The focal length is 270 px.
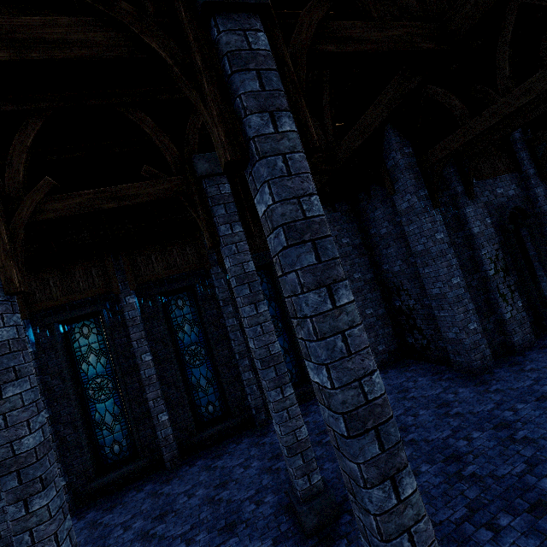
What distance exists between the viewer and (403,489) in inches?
87.8

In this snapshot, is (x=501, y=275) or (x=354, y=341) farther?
(x=501, y=275)

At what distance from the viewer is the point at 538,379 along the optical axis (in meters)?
7.24

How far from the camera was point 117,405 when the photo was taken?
8.81 m

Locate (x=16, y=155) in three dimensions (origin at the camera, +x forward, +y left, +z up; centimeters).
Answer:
(472, 443, 204)

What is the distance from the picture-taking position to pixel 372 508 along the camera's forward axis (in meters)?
2.17

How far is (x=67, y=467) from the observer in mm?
8047

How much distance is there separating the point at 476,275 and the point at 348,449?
951 centimetres

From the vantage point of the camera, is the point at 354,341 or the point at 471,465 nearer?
the point at 354,341

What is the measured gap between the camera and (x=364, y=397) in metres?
2.26

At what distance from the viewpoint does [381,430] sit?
225cm

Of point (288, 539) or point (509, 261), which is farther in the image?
point (509, 261)

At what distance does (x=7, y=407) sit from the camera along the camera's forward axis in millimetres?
3967

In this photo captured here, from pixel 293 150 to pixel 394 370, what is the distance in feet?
34.5

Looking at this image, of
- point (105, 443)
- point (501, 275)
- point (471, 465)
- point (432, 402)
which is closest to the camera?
point (471, 465)

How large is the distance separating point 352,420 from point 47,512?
479 cm

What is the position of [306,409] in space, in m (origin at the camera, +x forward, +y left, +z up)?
(9.66, -1.16, -4.82)

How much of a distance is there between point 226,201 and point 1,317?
4.02m

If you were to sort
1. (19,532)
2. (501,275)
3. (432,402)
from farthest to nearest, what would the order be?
(501,275) → (432,402) → (19,532)

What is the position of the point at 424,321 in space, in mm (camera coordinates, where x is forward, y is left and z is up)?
(10047, -5541, -1774)

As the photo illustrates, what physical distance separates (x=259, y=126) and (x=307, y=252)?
1184mm

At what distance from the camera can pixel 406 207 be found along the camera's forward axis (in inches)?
356

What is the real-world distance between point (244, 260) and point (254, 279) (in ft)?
1.39
